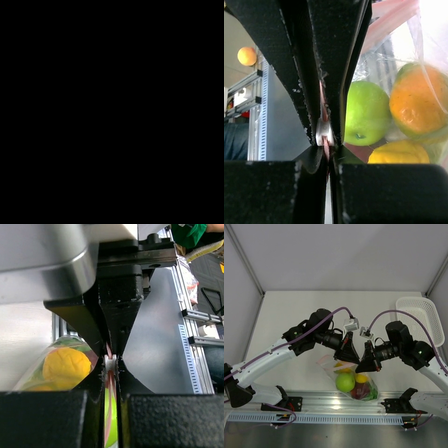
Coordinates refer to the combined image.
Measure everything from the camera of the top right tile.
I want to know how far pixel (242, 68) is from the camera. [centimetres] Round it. 158 centimetres
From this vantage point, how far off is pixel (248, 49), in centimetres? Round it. 80 centimetres
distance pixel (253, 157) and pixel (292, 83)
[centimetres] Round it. 71 centimetres
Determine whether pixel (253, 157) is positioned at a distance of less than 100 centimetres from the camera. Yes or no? yes
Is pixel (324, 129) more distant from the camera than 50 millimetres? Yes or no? yes
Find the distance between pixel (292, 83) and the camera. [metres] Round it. 0.08 metres
